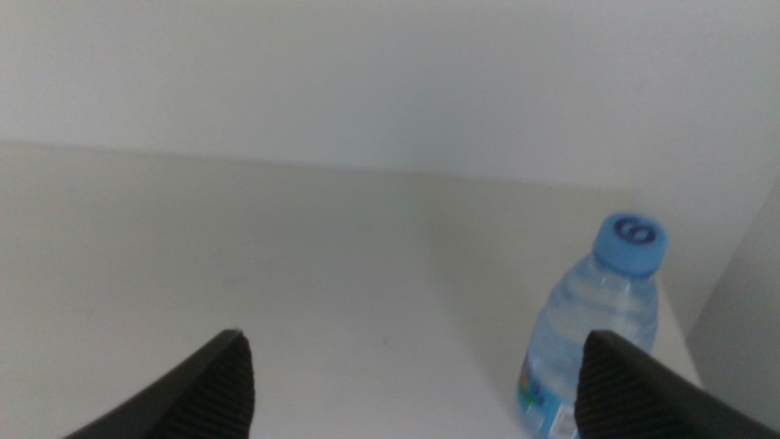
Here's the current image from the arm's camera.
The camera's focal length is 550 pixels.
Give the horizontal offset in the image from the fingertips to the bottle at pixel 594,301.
In the left-right direction, the bottle at pixel 594,301 is displaced from the claw by 9.9 cm right.

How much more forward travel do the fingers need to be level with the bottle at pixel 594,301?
Ignoring sideways offset, the bottle at pixel 594,301 is ahead of the fingertips along the gripper's axis by 15.5 cm.

